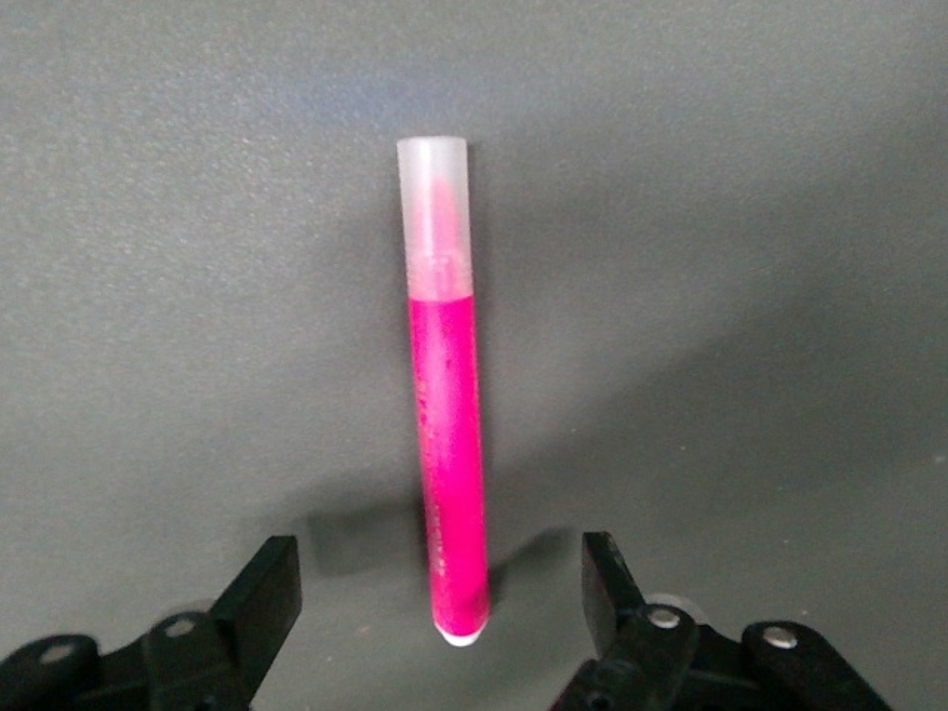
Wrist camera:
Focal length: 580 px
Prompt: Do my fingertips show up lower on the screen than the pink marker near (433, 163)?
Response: yes

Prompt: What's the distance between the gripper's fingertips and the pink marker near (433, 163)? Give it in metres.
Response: about 0.113 metres

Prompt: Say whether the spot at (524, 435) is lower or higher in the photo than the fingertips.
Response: higher

